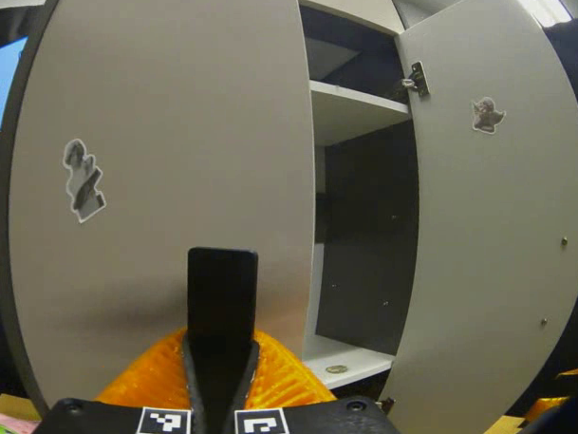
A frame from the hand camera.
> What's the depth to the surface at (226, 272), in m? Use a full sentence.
The camera is separated from the surface at (226, 272) by 0.125 m.
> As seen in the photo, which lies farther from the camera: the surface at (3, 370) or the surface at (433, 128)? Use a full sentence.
As for the surface at (3, 370) and the surface at (433, 128), the farther away is the surface at (3, 370).
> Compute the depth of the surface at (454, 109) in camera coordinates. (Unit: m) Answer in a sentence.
The distance from the camera to the surface at (454, 109) comes out to 0.330 m.
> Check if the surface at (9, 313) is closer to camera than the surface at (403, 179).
Yes
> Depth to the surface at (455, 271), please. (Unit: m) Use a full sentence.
The image puts the surface at (455, 271) at a depth of 0.348 m.
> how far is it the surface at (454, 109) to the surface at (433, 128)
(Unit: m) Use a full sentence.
A string stretched from the surface at (454, 109) to the surface at (433, 128) would measure 0.047 m.
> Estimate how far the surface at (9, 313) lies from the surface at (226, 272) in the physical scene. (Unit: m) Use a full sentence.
The distance separating the surface at (226, 272) and the surface at (9, 313) is roughly 0.220 m.
